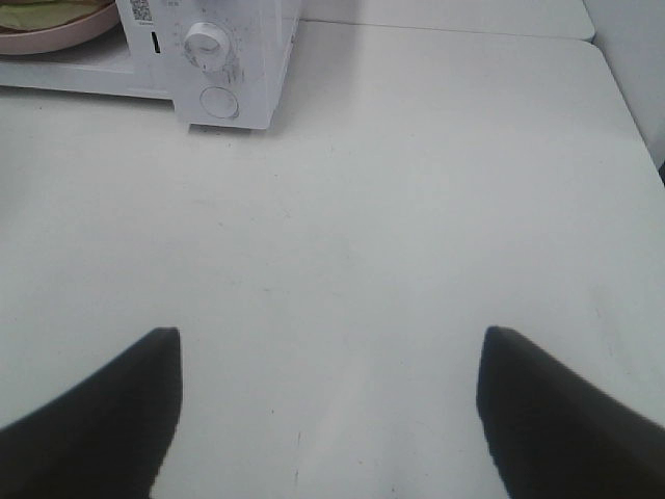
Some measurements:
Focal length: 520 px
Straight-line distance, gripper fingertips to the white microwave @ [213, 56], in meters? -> Roughly 0.380 meters.
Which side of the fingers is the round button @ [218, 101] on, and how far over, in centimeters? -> Roughly 10.1 centimeters to the left.
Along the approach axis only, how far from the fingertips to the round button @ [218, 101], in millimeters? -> It's 409 millimeters.
